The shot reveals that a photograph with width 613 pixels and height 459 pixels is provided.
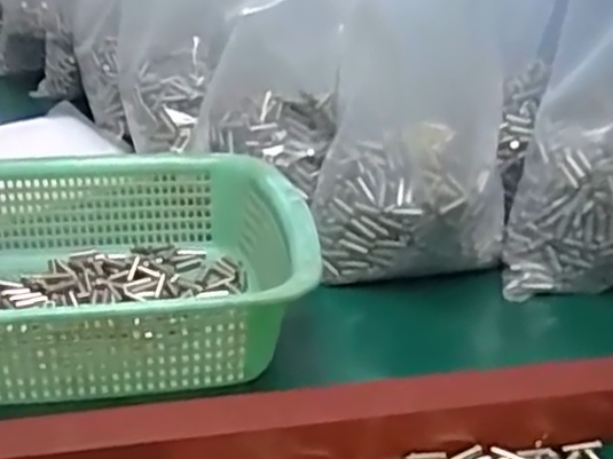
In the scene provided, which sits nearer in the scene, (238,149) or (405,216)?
(405,216)

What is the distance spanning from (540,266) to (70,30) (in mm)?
570

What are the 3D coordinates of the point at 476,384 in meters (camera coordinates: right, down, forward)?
(0.084, 0.077, 0.391)

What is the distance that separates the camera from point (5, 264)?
0.54 m

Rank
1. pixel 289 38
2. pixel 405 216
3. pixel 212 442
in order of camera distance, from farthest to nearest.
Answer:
pixel 289 38 > pixel 405 216 > pixel 212 442

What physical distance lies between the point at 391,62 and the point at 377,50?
1.4 centimetres

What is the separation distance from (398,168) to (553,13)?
0.17 m

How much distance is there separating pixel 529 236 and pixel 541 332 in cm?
6.7

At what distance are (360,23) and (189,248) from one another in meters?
0.20

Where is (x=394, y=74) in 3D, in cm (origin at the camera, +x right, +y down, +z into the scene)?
(6.2, -11.0, 56.4)

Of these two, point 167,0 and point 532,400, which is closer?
point 532,400

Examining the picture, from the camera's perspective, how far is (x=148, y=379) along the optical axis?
1.321 ft

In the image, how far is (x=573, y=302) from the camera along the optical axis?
21.68 inches

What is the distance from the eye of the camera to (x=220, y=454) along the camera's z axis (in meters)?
0.37

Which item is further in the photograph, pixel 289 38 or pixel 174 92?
pixel 174 92

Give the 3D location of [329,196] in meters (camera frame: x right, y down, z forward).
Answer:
(0.015, -0.023, 0.538)

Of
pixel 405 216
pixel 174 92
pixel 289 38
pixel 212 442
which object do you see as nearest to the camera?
pixel 212 442

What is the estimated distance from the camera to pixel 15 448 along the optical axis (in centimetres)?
33.6

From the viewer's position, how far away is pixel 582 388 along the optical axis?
39.9 centimetres

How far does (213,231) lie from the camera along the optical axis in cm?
57.4

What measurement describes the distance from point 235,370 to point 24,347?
0.11 meters

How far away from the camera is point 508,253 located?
0.56m

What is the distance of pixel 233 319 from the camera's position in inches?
15.40
